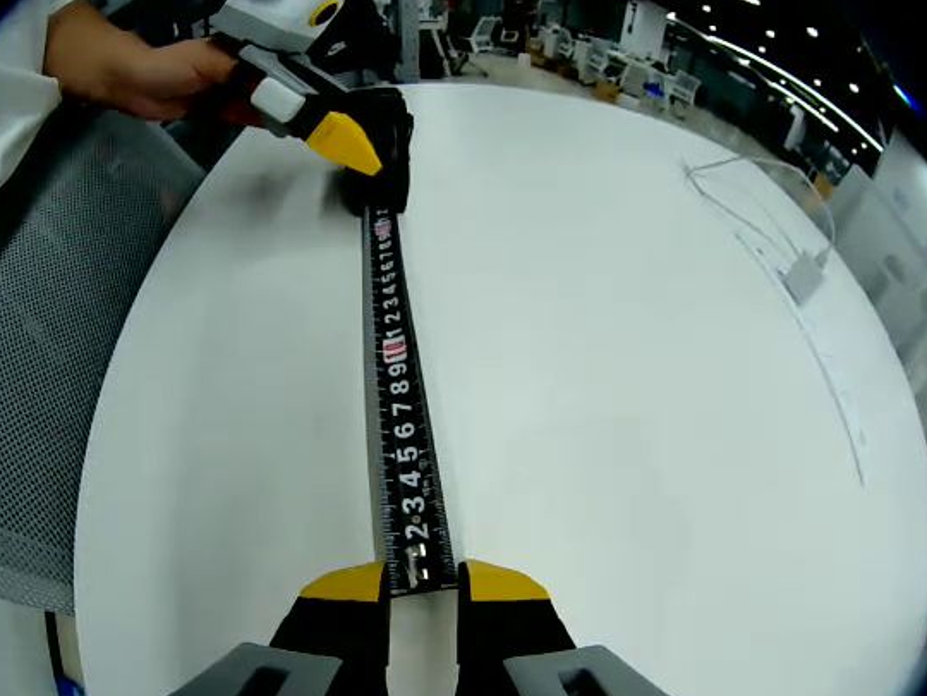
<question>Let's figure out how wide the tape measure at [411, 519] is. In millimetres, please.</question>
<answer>~25 mm.</answer>
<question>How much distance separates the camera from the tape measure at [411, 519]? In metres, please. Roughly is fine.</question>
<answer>~0.13 m.</answer>
